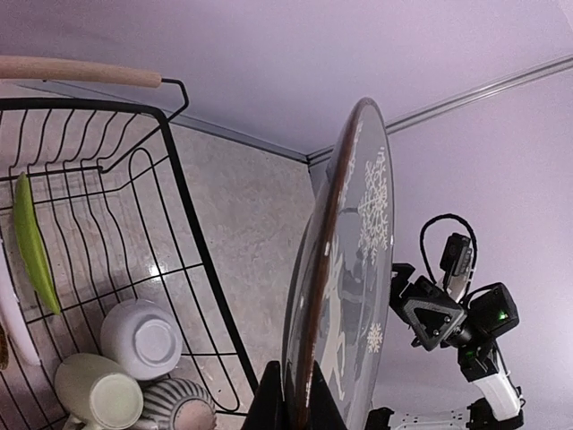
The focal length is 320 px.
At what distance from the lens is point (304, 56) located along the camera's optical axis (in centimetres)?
50.1

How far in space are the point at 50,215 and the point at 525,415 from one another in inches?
45.58

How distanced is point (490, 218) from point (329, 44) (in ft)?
1.948

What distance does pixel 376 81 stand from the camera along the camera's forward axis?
62.0 centimetres

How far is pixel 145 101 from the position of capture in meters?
0.512

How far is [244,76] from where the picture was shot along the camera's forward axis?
52.3 cm

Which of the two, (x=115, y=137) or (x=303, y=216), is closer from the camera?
(x=115, y=137)

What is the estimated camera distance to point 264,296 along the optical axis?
631 mm

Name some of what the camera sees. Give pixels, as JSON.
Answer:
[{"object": "plate", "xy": [346, 269]}]

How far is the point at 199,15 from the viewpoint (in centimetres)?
35.4

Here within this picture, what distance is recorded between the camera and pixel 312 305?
0.078 metres

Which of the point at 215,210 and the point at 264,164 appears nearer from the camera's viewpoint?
the point at 215,210

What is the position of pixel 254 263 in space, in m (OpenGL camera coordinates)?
(-0.067, -0.097, -0.636)

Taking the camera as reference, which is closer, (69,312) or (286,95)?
(69,312)

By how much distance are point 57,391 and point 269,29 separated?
55.2cm

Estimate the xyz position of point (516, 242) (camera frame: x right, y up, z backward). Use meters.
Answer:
(0.590, -0.068, -0.668)

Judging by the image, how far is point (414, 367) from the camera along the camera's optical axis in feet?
2.615

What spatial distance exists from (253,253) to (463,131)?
642 millimetres
